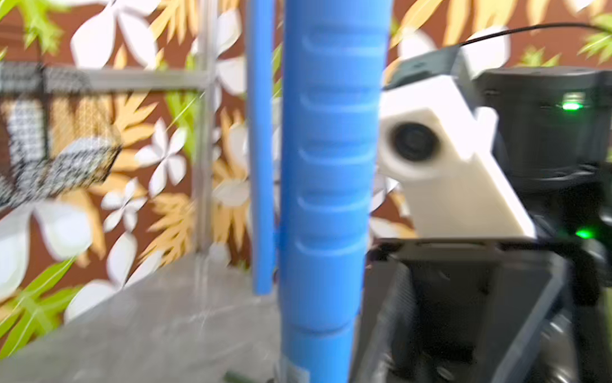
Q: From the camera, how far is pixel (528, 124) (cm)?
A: roughly 20.3 cm
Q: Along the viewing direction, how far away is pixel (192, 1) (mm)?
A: roughly 760 mm
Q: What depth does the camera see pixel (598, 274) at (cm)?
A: roughly 14.9 cm
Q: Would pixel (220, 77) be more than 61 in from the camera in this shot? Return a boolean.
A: false
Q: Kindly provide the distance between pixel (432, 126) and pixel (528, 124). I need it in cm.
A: roughly 9.8 cm
